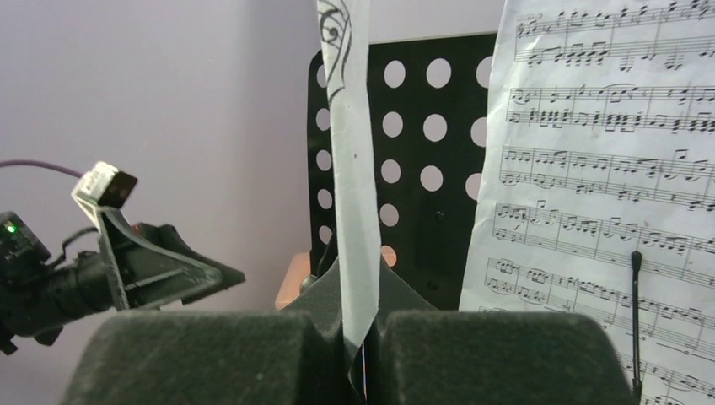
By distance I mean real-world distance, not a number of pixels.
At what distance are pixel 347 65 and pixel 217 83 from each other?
0.83 metres

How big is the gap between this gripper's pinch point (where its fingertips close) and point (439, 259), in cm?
19.0

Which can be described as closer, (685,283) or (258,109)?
(685,283)

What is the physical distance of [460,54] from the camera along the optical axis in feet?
0.90

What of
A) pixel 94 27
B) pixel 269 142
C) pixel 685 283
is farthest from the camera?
pixel 269 142

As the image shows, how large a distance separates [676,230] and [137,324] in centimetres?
27.1

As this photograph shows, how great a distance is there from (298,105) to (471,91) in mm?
723

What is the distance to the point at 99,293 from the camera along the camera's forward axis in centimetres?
34.4

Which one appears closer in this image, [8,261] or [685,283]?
[685,283]

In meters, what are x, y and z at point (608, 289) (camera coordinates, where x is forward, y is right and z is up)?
(0.238, 0.160, -0.053)

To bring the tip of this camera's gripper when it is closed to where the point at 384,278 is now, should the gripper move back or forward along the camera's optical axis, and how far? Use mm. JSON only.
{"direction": "back", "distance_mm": 49}

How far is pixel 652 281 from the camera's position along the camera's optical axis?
223mm

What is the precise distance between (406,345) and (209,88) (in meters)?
0.87

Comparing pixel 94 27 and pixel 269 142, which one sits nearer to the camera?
pixel 94 27

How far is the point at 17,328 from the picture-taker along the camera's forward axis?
0.35 metres

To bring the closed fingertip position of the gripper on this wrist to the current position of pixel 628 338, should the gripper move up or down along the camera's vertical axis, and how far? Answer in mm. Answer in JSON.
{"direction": "down", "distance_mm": 68}

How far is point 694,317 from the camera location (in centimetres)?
21.0

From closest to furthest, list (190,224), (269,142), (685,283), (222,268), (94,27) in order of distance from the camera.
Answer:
(685,283) → (222,268) → (94,27) → (190,224) → (269,142)

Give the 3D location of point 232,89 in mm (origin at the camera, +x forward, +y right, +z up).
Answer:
(817, -296, 266)

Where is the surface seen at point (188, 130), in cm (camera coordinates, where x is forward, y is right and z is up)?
(77.5, -37.4, 16.6)

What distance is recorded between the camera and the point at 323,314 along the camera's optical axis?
0.250ft

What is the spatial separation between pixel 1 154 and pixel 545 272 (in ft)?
2.67

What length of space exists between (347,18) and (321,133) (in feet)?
1.05

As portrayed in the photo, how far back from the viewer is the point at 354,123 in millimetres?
71

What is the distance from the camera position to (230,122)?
2.719 ft

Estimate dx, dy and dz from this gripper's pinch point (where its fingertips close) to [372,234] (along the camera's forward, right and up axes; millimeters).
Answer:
(-75, 3, 10)

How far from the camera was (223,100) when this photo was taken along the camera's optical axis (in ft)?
2.65
